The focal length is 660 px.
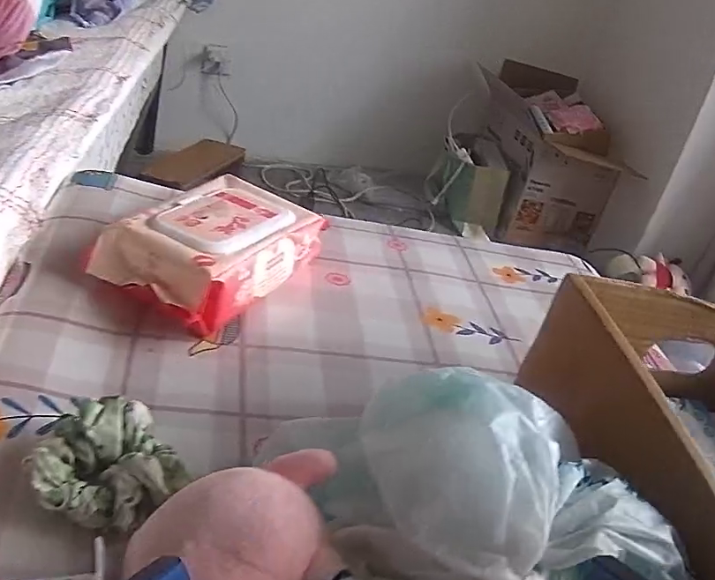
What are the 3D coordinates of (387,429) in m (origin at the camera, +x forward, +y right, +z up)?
(0.297, 0.013, -0.064)

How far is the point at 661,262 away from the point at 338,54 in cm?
111.7

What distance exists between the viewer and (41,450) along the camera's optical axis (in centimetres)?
30.8

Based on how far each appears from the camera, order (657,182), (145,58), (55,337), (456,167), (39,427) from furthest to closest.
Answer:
(456,167), (657,182), (145,58), (55,337), (39,427)

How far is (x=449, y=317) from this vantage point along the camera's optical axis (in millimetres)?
574

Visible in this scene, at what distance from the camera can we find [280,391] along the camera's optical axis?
44.1 cm

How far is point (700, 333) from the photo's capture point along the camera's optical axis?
0.484 m

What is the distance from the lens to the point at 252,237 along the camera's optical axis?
19.90 inches

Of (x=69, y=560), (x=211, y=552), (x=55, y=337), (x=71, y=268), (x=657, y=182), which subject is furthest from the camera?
(x=657, y=182)

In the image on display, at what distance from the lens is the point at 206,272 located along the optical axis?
0.452m

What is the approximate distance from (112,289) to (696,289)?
1.759 metres

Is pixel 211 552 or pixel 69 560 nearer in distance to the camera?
pixel 211 552

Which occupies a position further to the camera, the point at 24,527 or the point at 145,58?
the point at 145,58

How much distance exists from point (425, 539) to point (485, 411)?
6.8cm

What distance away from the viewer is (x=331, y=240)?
651 millimetres

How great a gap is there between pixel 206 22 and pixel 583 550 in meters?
1.899

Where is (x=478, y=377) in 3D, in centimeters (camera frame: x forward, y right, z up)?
(32.2, 6.0, -4.3)

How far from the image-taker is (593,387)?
0.378 metres

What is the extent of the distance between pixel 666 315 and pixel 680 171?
1.360 metres

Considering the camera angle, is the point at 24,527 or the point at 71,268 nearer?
the point at 24,527

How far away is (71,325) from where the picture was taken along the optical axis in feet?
1.451

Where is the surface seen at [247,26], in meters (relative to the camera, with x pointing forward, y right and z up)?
(1.837, -0.326, 0.795)

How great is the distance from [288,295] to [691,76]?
4.967ft
